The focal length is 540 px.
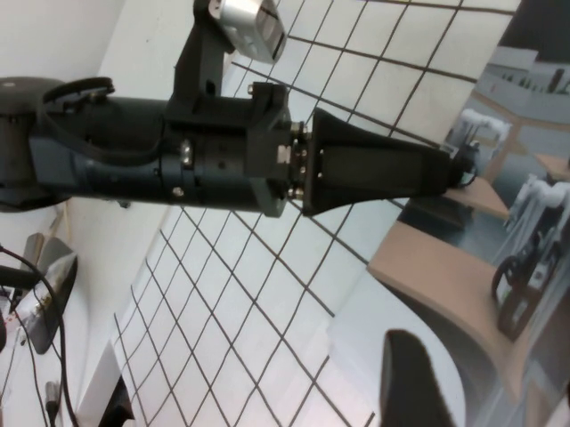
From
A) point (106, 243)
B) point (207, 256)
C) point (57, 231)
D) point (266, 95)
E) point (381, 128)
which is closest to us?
point (266, 95)

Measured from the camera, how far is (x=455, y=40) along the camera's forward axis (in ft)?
1.049

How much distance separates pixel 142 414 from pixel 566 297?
405mm

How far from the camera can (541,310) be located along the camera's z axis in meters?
0.226

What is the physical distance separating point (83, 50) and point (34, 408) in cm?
71.2

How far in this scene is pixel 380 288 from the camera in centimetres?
30.5

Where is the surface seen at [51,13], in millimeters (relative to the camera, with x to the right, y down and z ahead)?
(-458, -417, 1074)

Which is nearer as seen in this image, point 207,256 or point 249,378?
point 249,378

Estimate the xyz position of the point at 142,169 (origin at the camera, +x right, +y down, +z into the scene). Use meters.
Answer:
(-0.065, -0.026, 0.249)

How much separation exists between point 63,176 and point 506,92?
0.730 feet

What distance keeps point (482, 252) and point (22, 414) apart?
32.86 inches

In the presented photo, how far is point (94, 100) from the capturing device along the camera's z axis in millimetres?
264

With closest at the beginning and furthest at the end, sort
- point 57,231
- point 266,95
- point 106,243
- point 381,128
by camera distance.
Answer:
point 266,95 → point 381,128 → point 106,243 → point 57,231

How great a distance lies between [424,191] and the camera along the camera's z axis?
250 mm

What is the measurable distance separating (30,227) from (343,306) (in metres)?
1.074

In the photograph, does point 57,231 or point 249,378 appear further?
point 57,231

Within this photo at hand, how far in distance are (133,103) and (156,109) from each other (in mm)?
15

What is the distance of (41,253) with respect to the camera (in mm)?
1065

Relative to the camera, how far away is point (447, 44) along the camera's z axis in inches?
12.77

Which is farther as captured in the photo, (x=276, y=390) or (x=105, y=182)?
(x=276, y=390)

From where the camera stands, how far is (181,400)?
18.15 inches

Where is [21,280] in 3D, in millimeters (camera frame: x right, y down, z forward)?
(-426, 91, 887)

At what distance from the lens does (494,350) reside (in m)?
0.239
